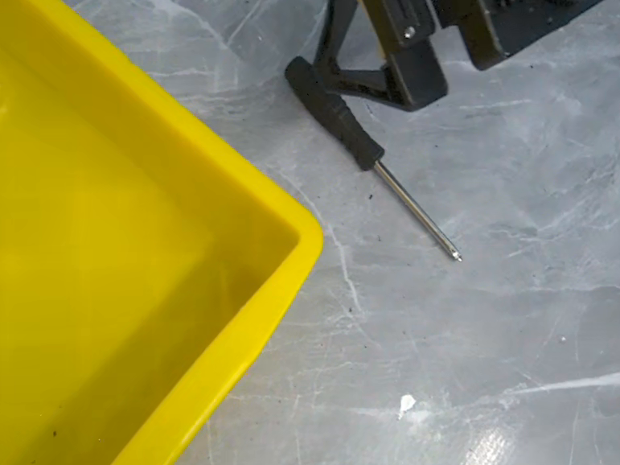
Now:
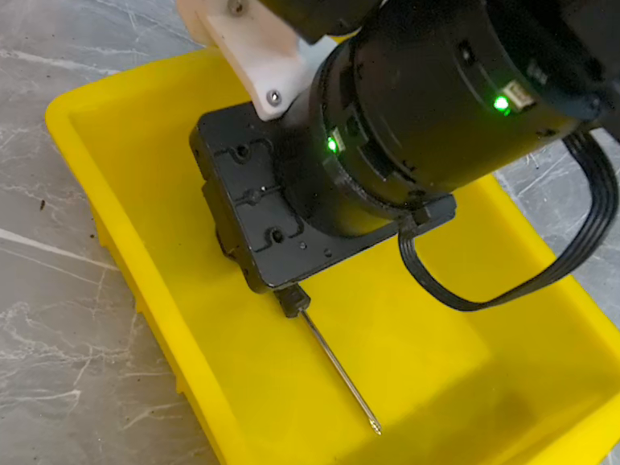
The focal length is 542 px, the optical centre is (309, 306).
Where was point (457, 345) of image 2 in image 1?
[179, 240]
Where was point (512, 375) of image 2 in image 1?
[236, 251]
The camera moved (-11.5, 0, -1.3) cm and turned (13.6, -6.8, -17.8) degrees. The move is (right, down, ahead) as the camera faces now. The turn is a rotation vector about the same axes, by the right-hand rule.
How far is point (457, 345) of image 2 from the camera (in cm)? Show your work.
Same point in image 1: (179, 240)
Lens distortion: small
With the camera's turn undone = (179, 240) rotated by (-13.6, 6.8, 17.8) degrees = (251, 341)
Disparity in x = 251 - 457 = -206 px
Pixels from centre = 251 - 309 = -58 px
Depth = (focal length · move right - pixels from centre · move ahead) / disparity = (542 · (-11.5) - (-58) · (-1.3)) / (-206) = (-6233 - 75.4) / (-206) = -6308.4 / (-206) = 30.6 cm
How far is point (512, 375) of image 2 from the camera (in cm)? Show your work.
Same point in image 1: (236, 251)
Lens distortion: small
With the camera's turn undone = (236, 251) rotated by (-13.6, 6.8, 17.8) degrees = (300, 369)
Disparity in x = 300 - 512 = -212 px
Pixels from centre = 300 - 309 = -9 px
Depth = (focal length · move right - pixels from centre · move ahead) / disparity = (542 · (-11.5) - (-9) · (-1.3)) / (-212) = (-6233 - 11.7) / (-212) = -6244.7 / (-212) = 29.5 cm
